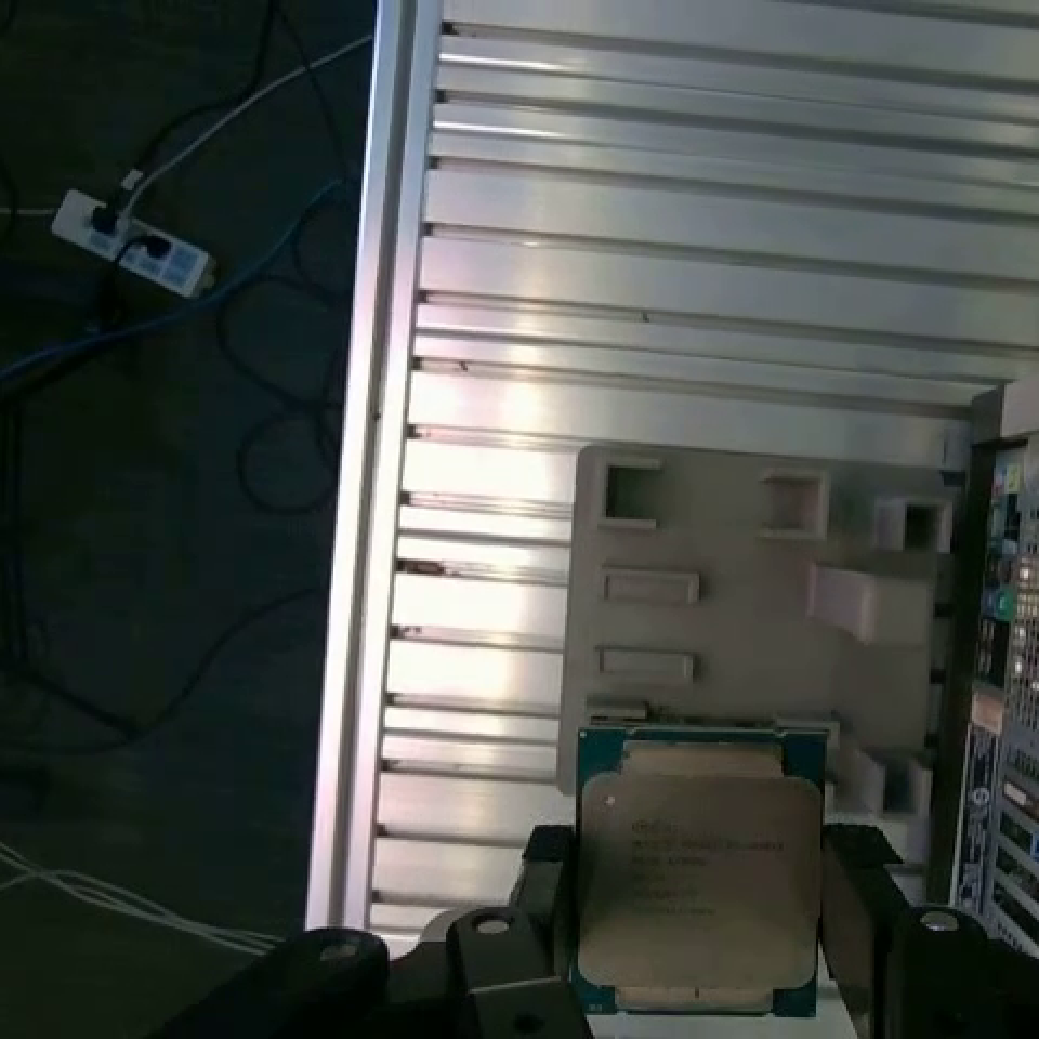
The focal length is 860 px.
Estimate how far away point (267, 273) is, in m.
1.301
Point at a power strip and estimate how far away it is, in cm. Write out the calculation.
Position in the image: (185, 269)
Opposite edges: (58, 210), (213, 283)
Span in the image = √((213 − 58)² + (283 − 210)²) = 171 px
True span ≈ 25.2 cm
Depth = focal length × true span ÷ span in the image = 860 × 25.2 ÷ 171 = 126.7 cm
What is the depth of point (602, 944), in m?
0.150
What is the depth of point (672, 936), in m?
0.150
